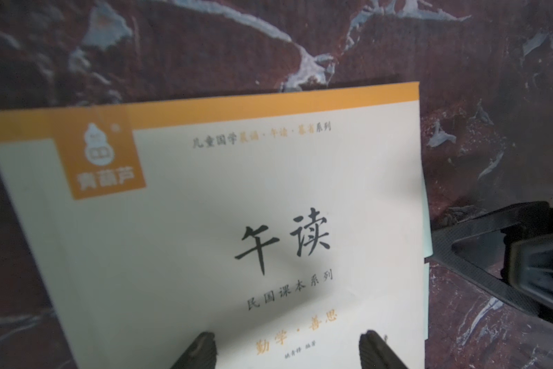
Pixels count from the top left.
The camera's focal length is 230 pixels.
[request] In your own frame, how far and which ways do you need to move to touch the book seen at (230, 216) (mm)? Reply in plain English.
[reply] 22 millimetres left, 43 millimetres up and 19 millimetres forward, relative to the hand.
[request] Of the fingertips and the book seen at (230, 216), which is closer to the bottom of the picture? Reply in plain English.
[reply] The fingertips are closer to the bottom edge than the book seen at (230, 216).
